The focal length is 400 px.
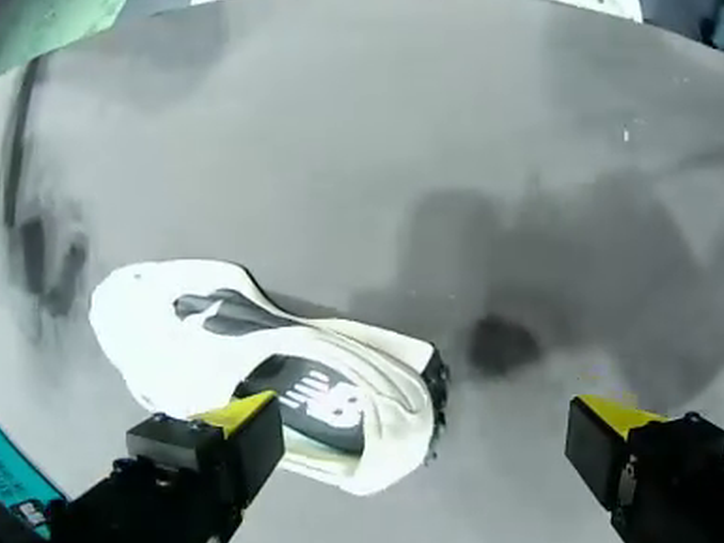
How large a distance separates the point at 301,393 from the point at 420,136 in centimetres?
19.7

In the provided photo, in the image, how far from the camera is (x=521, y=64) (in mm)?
262

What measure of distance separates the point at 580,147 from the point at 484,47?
0.11 m

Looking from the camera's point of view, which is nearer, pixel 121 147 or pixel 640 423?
pixel 640 423

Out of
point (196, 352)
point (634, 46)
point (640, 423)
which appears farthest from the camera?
point (634, 46)

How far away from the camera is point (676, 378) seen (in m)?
0.23

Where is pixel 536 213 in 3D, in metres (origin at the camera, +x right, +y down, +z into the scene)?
(0.121, -0.041, 0.256)

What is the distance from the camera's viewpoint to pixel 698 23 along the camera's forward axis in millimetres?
784

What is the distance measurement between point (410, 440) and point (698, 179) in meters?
0.29

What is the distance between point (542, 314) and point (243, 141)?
0.883 ft

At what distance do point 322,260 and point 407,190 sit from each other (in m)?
0.08

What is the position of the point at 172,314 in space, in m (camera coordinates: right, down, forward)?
(-0.127, 0.028, 0.241)

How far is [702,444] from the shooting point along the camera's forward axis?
0.05 m

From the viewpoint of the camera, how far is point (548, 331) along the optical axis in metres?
0.25

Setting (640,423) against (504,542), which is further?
(504,542)

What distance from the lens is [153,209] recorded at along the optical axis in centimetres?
33.1

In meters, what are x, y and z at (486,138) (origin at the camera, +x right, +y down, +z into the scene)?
(0.087, -0.097, 0.266)

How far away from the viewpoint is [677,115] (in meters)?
0.23

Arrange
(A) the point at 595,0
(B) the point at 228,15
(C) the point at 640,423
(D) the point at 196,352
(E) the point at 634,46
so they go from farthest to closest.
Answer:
1. (A) the point at 595,0
2. (B) the point at 228,15
3. (E) the point at 634,46
4. (D) the point at 196,352
5. (C) the point at 640,423

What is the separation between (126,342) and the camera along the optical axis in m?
0.25

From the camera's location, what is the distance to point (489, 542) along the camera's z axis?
0.825 ft

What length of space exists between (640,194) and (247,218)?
0.994 ft
